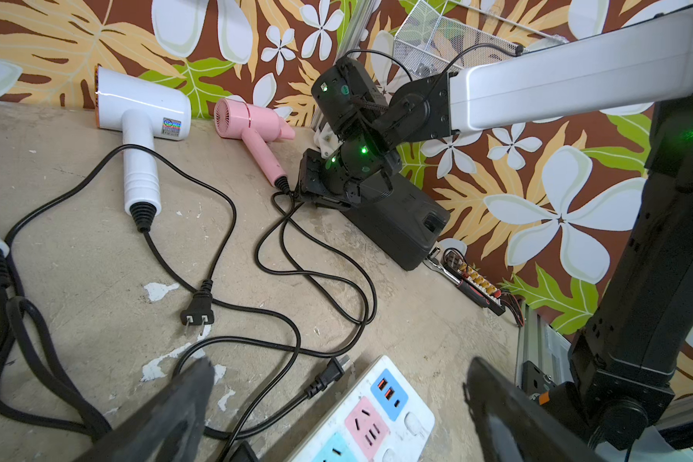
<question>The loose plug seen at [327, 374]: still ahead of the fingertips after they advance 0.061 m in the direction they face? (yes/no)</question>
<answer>yes</answer>
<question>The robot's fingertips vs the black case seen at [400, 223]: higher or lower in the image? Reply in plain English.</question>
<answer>In the image, the robot's fingertips appear lower than the black case seen at [400, 223].</answer>
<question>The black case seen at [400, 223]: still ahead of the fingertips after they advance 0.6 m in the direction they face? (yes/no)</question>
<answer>no</answer>
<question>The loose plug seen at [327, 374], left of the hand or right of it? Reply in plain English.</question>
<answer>For alignment with the loose plug seen at [327, 374], the direction of travel is left.</answer>
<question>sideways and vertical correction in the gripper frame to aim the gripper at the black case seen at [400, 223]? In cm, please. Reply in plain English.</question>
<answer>The alignment correction needed for the black case seen at [400, 223] in the end effector's frame is 10.2 cm right and 11.6 cm down.</answer>
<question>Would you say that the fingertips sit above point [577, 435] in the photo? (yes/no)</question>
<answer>Yes.</answer>
